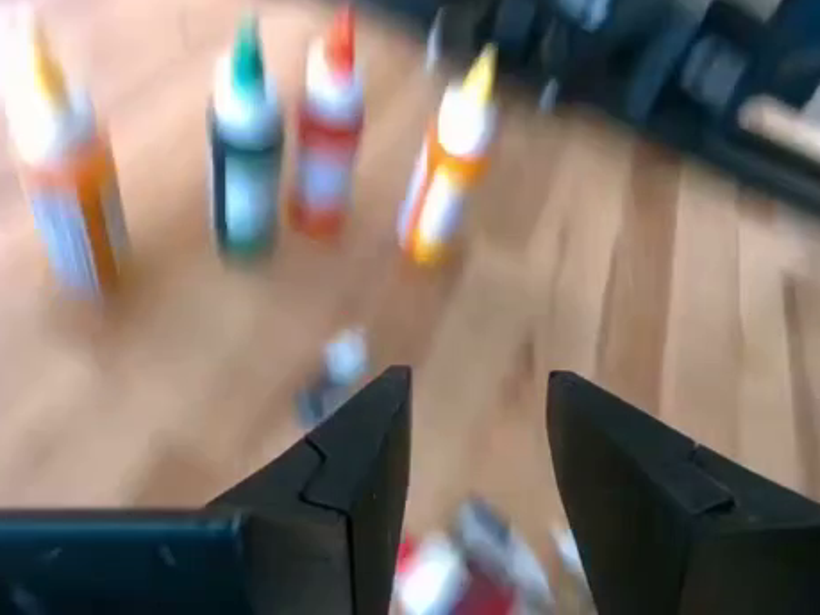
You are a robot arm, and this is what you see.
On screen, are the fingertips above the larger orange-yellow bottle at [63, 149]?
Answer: no
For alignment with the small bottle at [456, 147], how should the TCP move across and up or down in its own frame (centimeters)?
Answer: 0.2 centimeters left; 2.8 centimeters up
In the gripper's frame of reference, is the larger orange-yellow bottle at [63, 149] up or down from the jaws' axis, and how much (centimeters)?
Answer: 3.4 centimeters up
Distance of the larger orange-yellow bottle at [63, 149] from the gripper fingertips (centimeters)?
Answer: 19.9 centimeters
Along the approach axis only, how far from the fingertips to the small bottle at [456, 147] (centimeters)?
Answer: 19.6 centimeters
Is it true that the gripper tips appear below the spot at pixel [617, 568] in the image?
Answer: no
